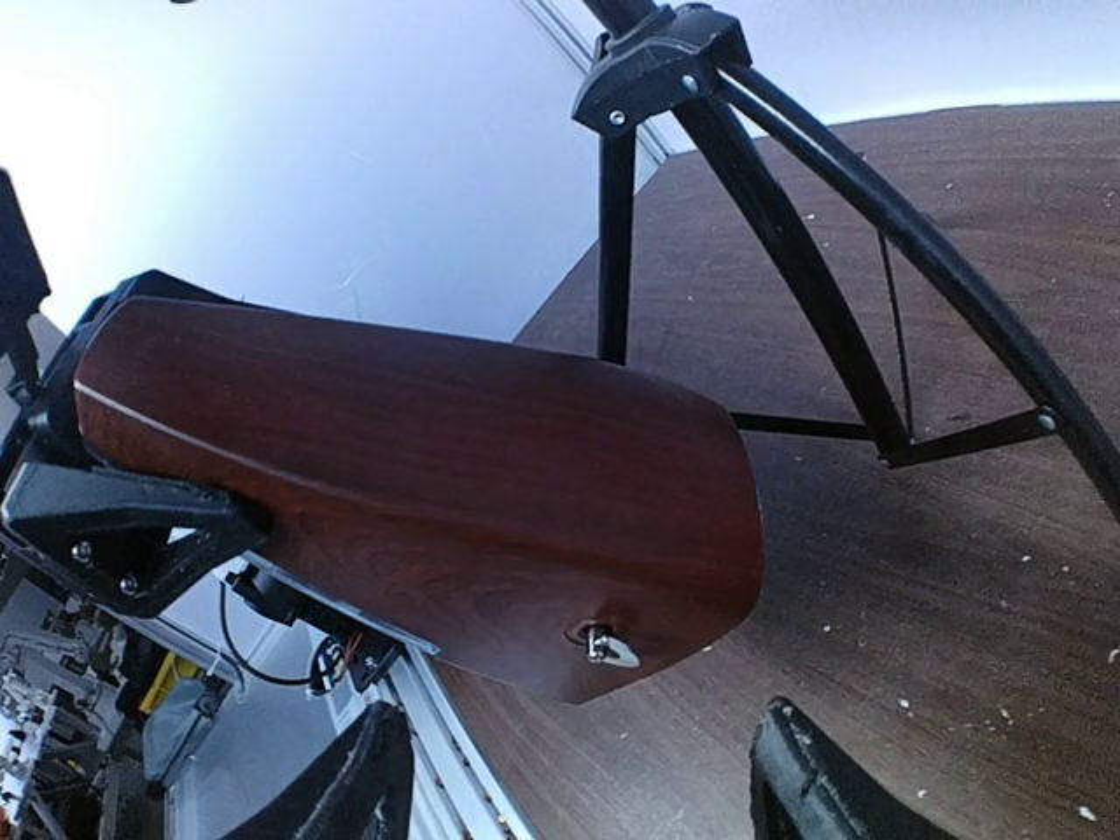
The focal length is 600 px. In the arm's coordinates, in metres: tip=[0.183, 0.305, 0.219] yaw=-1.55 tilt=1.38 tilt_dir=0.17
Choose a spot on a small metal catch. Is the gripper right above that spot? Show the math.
Small metal catch: at (609, 648)
Spot straight below the gripper: (880, 830)
Gap right in the picture: about -0.025 m
Gap up in the picture: about 0.048 m
Picture right, in the arm's axes = (cos(yaw), sin(yaw)) = (cos(-1.55), sin(-1.55)) = (0.021, -1.000)
Picture up, in the arm's axes = (-sin(yaw), cos(yaw)) = (1.000, 0.021)
Move = gap right * picture right + gap up * picture up = -0.025 * (0.021, -1.000) + 0.048 * (1.000, 0.021) = (0.047, 0.026) m
Goal = tip + move = (0.183, 0.305) + (0.047, 0.026) = (0.230, 0.331) m
Length of the move = sqrt(0.047^2 + 0.026^2) = 0.054 m
Lined up (within 0.02 m)? 0.054 >= 0.02, so no
